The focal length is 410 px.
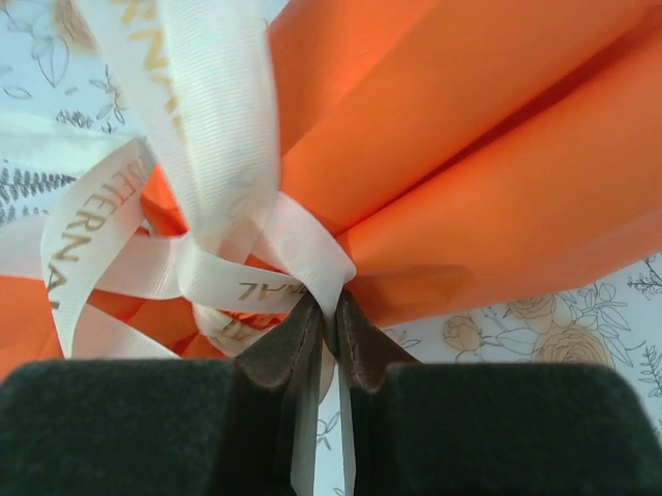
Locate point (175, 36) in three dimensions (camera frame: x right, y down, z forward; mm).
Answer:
(-37, -49, 94)

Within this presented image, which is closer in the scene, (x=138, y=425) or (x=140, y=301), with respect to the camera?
(x=138, y=425)

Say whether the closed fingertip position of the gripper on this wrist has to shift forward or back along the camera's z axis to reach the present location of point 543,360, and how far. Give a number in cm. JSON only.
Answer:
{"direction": "forward", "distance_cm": 4.6}

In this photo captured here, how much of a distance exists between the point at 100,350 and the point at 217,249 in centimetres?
5.1

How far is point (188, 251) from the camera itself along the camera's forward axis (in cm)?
11.8

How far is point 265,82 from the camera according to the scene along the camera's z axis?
3.95 inches

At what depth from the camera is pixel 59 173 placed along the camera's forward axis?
0.190 m

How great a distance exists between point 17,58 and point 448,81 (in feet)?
0.693

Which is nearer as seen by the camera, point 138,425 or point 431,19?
point 138,425

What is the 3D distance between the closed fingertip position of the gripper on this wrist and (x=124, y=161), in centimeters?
9.4

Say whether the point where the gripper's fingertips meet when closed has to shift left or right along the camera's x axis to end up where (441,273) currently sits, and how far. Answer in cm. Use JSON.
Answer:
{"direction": "right", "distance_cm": 3.5}

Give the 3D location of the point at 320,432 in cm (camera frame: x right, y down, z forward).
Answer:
(-0.6, 8.4, 18.4)

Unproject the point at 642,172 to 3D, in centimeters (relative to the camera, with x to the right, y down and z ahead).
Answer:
(9.1, -2.2, 11.8)

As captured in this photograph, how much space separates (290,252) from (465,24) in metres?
0.073

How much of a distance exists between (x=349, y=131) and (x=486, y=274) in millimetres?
63

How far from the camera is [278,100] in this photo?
0.380 ft

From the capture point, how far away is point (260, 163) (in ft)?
0.347

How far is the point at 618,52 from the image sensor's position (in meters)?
0.108

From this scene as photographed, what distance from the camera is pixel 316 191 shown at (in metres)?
0.117

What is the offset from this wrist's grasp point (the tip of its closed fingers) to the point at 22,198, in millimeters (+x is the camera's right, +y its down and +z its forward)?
(-143, -41, 38)

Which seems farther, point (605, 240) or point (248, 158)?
point (605, 240)

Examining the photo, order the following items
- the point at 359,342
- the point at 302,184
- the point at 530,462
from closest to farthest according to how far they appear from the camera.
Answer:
1. the point at 530,462
2. the point at 359,342
3. the point at 302,184

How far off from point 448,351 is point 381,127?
0.408ft

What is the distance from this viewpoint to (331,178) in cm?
11.6

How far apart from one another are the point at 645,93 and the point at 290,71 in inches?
3.80

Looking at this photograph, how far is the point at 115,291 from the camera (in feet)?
0.431

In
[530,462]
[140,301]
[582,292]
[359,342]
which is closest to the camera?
[530,462]
